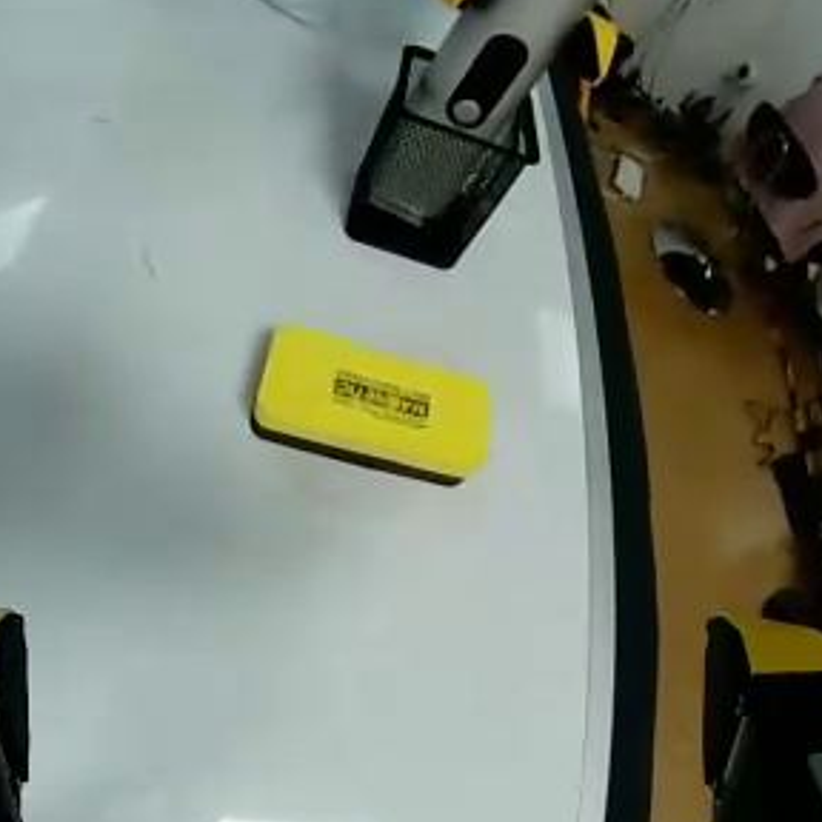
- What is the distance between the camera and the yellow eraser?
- 10.5 inches, roughly.
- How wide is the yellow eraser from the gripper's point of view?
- Probably around 2.2 inches.
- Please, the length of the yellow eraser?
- Roughly 4.2 inches.
